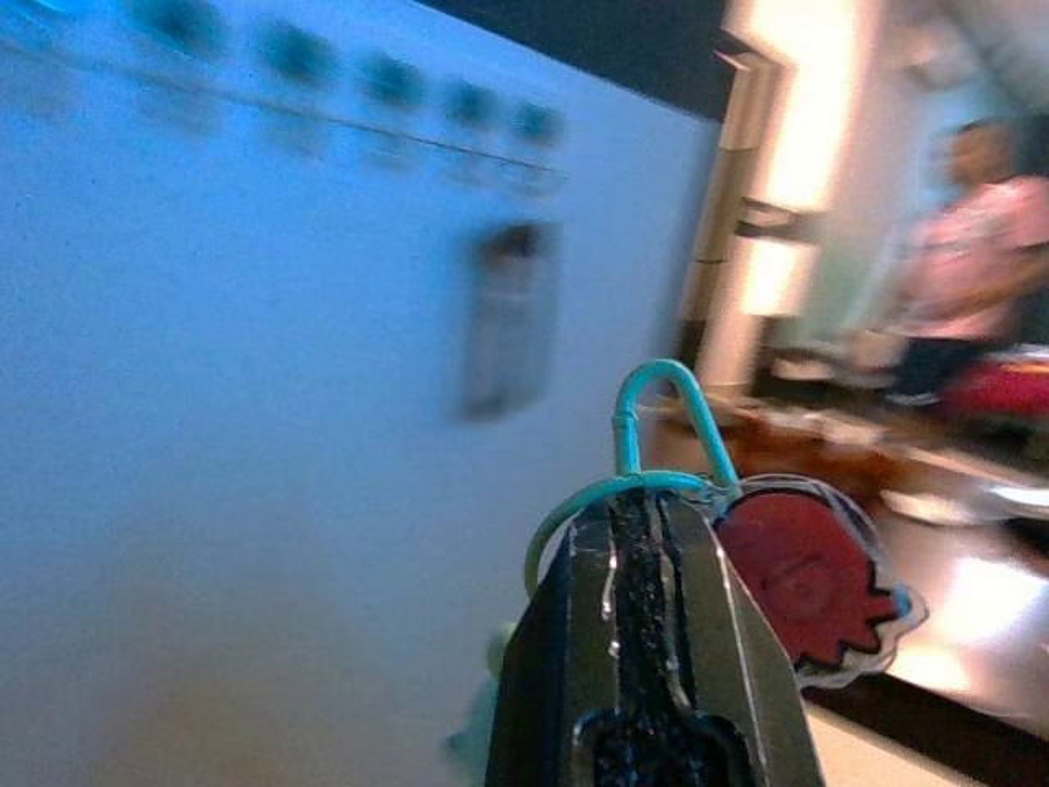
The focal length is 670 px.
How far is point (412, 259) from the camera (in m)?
0.335
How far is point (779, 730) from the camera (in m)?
0.064
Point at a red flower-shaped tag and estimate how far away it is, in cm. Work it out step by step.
Location: (803, 577)
Edge pixels: (767, 473), (877, 671)
Span in the image = sqrt((877 - 767)^2 + (671 - 473)^2) = 227 px
True span: about 3.5 cm
Depth = focal length * true span / span in the image = 670 * 3.5 / 227 = 10.3 cm
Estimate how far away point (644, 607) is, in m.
0.077
